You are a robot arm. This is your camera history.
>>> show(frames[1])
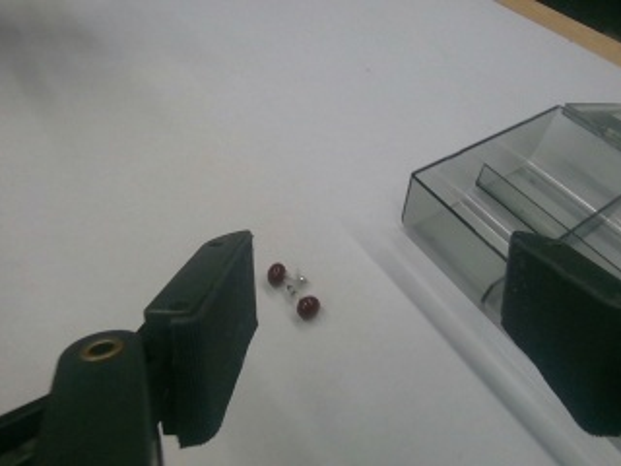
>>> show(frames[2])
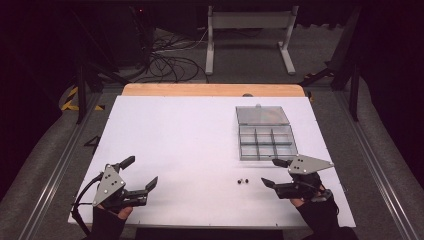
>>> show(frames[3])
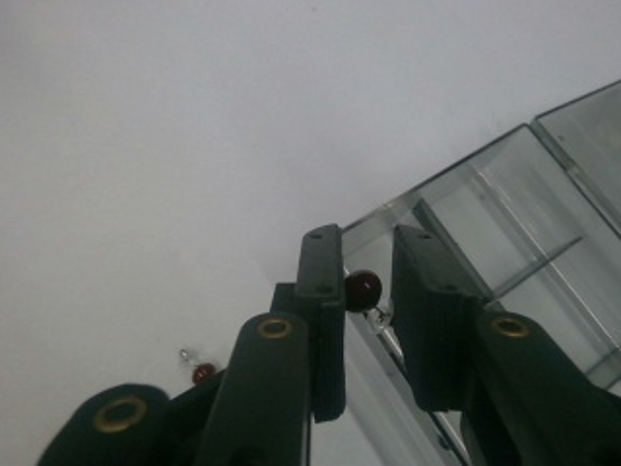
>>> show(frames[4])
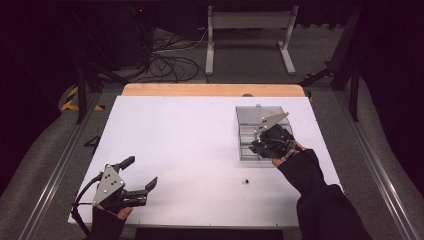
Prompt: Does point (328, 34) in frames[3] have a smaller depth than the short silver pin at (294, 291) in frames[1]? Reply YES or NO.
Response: NO

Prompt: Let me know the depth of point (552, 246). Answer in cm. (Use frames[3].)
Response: 22.7 centimetres

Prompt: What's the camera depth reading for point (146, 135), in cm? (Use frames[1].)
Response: 28.1 centimetres

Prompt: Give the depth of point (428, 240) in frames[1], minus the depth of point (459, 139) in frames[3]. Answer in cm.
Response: -3.6 centimetres

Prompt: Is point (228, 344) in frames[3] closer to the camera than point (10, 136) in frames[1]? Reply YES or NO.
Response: YES

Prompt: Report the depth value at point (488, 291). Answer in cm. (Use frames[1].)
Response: 19.0 centimetres

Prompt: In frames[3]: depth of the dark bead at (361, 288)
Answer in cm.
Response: 8.6 centimetres

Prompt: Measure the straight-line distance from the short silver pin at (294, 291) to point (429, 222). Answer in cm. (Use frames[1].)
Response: 7.5 centimetres

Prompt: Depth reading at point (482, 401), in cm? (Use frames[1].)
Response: 17.7 centimetres

